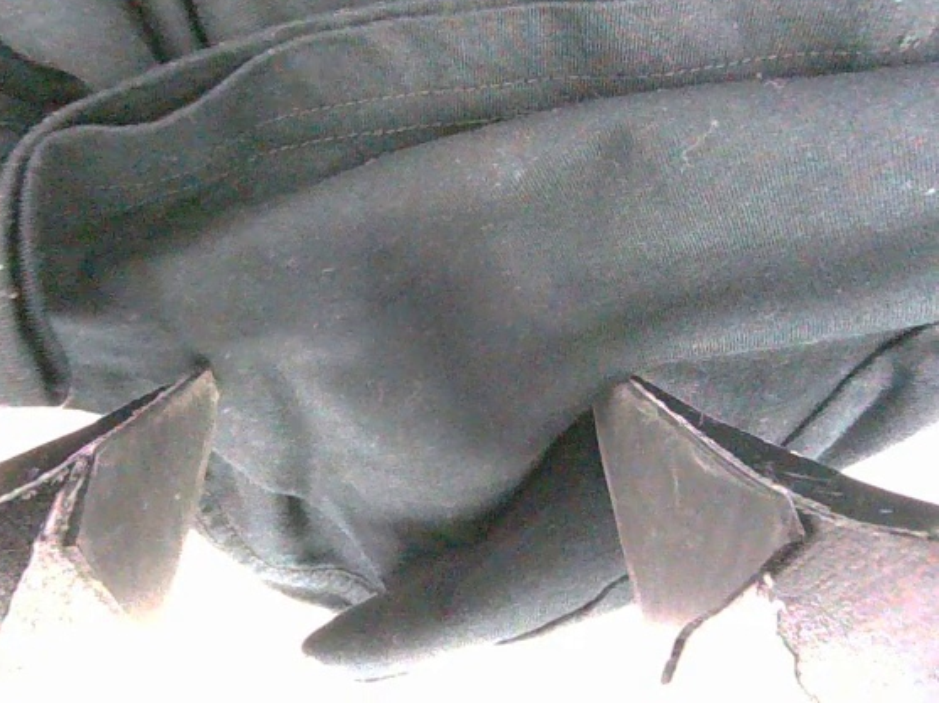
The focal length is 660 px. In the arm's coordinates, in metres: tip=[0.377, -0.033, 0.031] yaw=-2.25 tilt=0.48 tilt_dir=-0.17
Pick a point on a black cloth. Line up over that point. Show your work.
Black cloth: pixel (488, 159)
Going straight down, the gripper lands at: (401, 383)
Offset right in the picture ≈ 0.017 m
Offset up in the picture ≈ 0.052 m
Picture right, in the arm's axes = (cos(yaw), sin(yaw)) = (cos(-2.25), sin(-2.25)) = (-0.628, -0.778)
Picture up, in the arm's axes = (-sin(yaw), cos(yaw)) = (0.778, -0.628)
Move = offset right × picture right + offset up × picture up = 0.017 × (-0.628, -0.778) + 0.052 × (0.778, -0.628) = (0.030, -0.046) m
Target = tip + move = (0.377, -0.033) + (0.030, -0.046) = (0.407, -0.079) m
Length of the move = √(0.030² + (-0.046)²) = 0.055 m
Lined up before the move (within 0.02 m)? 0.055 ≥ 0.02, so no
